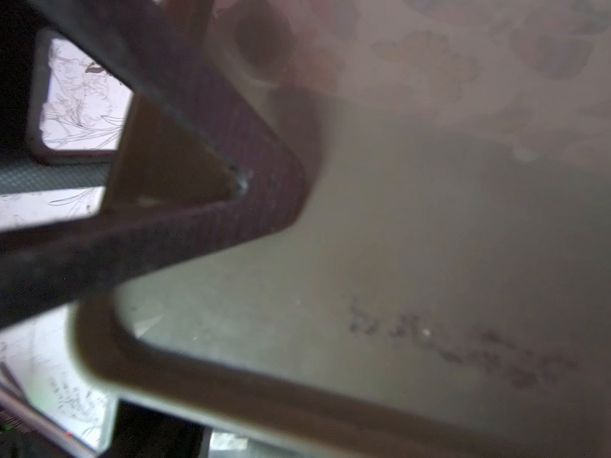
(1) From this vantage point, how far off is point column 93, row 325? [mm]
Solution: 64
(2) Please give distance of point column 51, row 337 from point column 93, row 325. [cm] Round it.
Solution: 36
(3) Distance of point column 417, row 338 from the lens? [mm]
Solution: 56
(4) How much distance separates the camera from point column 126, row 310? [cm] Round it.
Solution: 7
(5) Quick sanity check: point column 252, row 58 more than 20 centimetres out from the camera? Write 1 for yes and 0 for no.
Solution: 0
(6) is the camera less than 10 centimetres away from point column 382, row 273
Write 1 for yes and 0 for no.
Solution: 1
